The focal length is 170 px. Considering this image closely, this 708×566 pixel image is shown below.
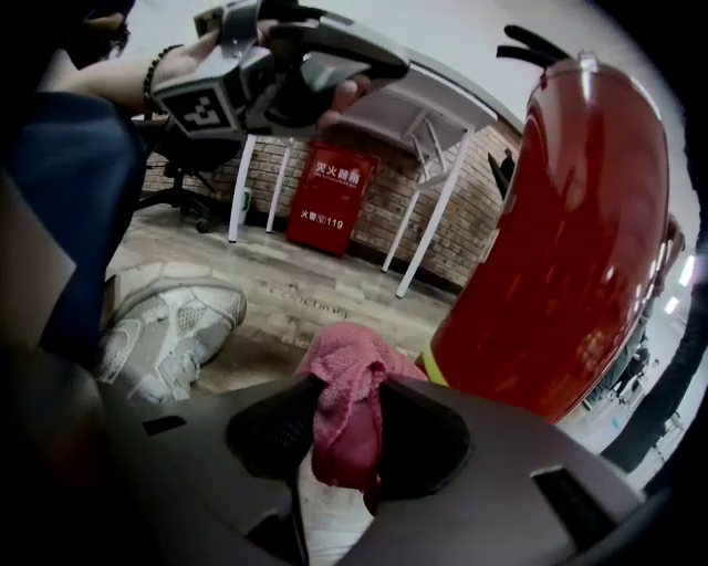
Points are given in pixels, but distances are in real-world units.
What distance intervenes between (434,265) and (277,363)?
1.14 metres

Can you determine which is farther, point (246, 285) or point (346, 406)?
point (246, 285)

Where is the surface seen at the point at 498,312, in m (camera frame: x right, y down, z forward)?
(0.086, 0.014, 0.078)

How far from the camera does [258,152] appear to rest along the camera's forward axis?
79.9cm

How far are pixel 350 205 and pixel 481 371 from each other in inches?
33.12

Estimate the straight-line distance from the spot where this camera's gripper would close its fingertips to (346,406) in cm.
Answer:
3.0

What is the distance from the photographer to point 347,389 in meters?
0.08

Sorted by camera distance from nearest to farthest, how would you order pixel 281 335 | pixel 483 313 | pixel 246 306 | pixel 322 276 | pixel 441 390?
pixel 441 390 → pixel 483 313 → pixel 246 306 → pixel 281 335 → pixel 322 276

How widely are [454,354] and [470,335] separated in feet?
0.06

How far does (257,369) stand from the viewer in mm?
205

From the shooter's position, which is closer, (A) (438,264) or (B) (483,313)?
(B) (483,313)

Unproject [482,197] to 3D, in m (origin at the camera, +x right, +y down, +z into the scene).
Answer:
(0.902, -0.623, 0.885)

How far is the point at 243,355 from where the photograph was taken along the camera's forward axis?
0.22 meters

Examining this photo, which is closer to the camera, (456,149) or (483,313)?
(483,313)

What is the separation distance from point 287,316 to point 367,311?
23.0 cm

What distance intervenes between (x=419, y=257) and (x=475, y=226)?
777 millimetres

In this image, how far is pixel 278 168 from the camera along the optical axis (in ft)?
2.79

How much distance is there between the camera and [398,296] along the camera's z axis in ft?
2.19

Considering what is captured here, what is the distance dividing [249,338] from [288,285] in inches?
8.44

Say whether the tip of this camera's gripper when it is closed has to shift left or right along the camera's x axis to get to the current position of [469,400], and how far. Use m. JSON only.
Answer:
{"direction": "right", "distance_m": 0.054}

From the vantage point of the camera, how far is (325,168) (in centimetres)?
70.6

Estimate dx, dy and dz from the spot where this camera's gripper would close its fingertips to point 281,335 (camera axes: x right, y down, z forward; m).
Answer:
(-0.117, 0.031, 0.174)

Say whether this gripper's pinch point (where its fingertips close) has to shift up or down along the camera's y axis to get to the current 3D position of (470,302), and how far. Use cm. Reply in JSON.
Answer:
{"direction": "up", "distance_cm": 4.4}

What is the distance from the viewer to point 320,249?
873 mm

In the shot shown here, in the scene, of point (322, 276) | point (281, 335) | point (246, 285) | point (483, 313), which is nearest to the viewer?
point (483, 313)

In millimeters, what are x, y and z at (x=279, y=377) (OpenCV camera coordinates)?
(-101, 126, 210)

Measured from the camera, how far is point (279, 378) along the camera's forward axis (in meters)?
0.21
